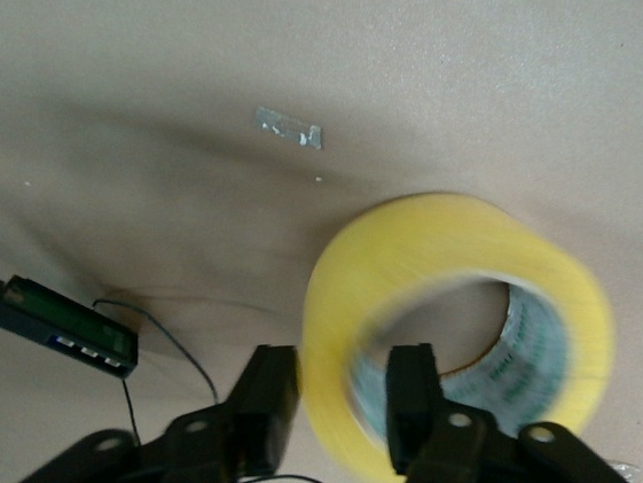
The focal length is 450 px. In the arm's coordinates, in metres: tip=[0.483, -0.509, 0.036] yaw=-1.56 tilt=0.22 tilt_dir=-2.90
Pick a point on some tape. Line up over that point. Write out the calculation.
Tape: pixel (416, 244)
Spot straight below the gripper: (342, 380)
Error right in the picture ≈ 0.028 m
Error up in the picture ≈ 0.051 m
Picture right, in the arm's axes = (cos(yaw), sin(yaw)) = (cos(-1.56), sin(-1.56)) = (0.011, -1.000)
Picture up, in the arm's axes = (-sin(yaw), cos(yaw)) = (1.000, 0.011)
Move = error right × picture right + error up × picture up = 0.028 × (0.011, -1.000) + 0.051 × (1.000, 0.011) = (0.051, -0.027) m
New position = tip + move = (0.483, -0.509) + (0.051, -0.027) = (0.534, -0.536) m
Length of the move = √(0.051² + (-0.027)²) = 0.058 m
Already lined up (within 0.02 m)? 0.058 ≥ 0.02, so no
